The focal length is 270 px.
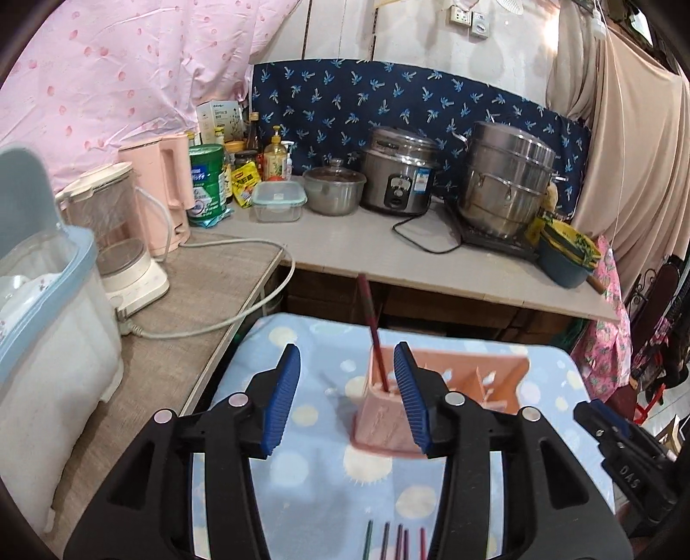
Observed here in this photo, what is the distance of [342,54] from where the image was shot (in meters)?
0.788

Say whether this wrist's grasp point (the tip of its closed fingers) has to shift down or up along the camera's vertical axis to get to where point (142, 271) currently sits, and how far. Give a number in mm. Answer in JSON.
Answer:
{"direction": "up", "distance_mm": 48}

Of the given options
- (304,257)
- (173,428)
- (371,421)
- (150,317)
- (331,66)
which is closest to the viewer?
(173,428)

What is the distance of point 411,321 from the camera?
0.792 m

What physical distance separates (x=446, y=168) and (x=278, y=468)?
1.076 m

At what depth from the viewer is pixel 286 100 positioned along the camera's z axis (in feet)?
2.814

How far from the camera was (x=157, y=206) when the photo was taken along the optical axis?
0.409 meters

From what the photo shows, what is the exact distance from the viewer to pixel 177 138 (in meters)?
0.350

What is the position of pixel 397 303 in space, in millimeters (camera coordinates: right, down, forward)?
(138, 64, 704)

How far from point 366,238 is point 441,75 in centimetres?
70.3

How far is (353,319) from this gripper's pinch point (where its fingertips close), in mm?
655

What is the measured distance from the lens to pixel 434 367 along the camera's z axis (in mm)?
263

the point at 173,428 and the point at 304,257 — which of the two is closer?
the point at 173,428

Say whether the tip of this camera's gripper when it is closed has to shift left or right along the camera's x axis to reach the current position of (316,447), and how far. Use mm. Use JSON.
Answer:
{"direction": "left", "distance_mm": 37}

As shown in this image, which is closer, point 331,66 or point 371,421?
point 371,421

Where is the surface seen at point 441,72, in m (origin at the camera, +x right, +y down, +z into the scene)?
(0.345, -0.752, 0.696)

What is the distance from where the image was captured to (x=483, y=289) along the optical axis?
1.787 ft

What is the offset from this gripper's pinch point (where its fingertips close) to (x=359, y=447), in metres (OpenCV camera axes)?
(0.017, 0.176, 0.154)

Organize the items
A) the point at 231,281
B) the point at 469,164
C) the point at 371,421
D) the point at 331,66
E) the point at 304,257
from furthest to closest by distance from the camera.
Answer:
the point at 331,66
the point at 469,164
the point at 304,257
the point at 231,281
the point at 371,421

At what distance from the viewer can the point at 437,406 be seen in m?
0.075

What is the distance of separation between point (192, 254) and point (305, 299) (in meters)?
0.355

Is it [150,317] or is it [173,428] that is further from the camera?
[150,317]

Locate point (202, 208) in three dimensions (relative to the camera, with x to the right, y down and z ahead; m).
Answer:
(-0.365, -0.182, 0.589)

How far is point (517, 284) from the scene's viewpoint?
0.584 meters

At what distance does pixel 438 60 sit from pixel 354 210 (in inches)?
30.09

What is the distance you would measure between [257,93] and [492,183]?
934 millimetres

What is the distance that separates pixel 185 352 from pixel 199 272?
0.600 feet
